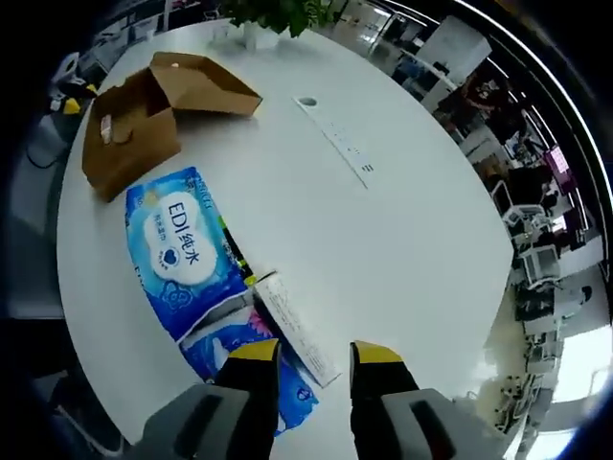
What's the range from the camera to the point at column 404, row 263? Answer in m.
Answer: about 0.304 m
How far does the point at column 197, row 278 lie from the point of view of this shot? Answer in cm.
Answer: about 17.5 cm
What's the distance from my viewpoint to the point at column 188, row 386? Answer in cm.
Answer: about 16.1 cm
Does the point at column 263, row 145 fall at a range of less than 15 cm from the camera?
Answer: no
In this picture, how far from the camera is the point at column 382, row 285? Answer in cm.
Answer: about 27.9 cm
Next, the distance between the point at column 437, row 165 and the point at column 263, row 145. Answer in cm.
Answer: about 45.2 cm
